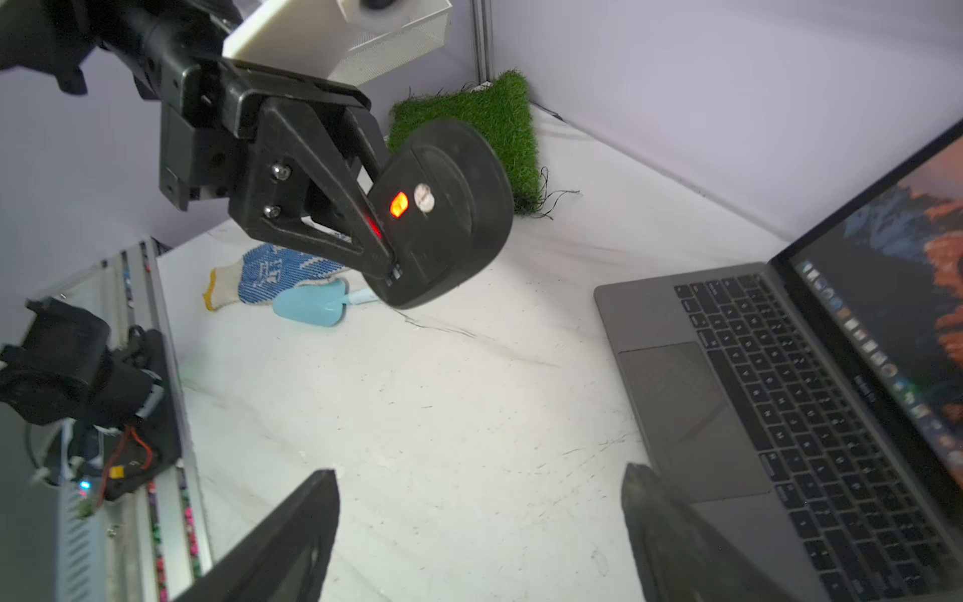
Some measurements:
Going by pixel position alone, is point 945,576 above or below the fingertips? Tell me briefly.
Point 945,576 appears below the fingertips in the camera image.

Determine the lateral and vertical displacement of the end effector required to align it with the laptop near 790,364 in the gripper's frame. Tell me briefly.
Shift 12.5 inches right and 4.9 inches down.

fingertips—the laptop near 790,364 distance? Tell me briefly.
My estimate: 15.9 inches.

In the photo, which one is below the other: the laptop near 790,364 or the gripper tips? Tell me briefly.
In the photo, the gripper tips are below the laptop near 790,364.

